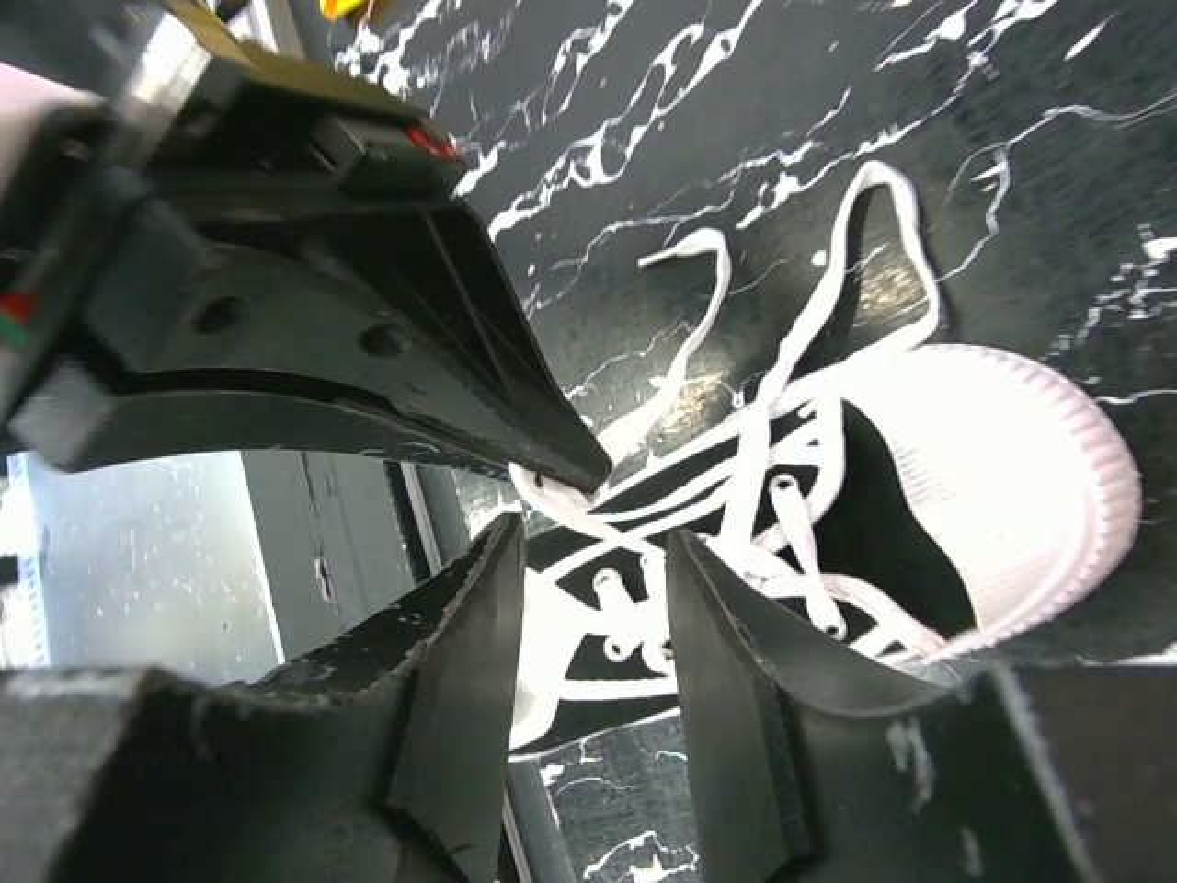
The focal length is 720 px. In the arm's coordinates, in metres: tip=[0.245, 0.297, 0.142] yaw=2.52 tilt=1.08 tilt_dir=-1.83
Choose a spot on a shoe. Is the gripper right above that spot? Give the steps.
Shoe: pixel (929, 497)
Where the gripper would land: (731, 536)
Offset right in the image ≈ 0.053 m
Offset up in the image ≈ 0.011 m
Image right, in the arm's axes = (cos(yaw), sin(yaw)) = (cos(2.52), sin(2.52)) = (-0.813, 0.582)
Image up, in the arm's axes = (-sin(yaw), cos(yaw)) = (-0.582, -0.813)
Move = offset right * image right + offset up * image up = 0.053 * (-0.813, 0.582) + 0.011 * (-0.582, -0.813) = (-0.049, 0.022) m
New position = tip + move = (0.245, 0.297) + (-0.049, 0.022) = (0.196, 0.319) m
Distance to move = sqrt((-0.049)^2 + 0.022^2) = 0.054 m
Lined up (within 0.02 m)? 0.054 >= 0.02, so no
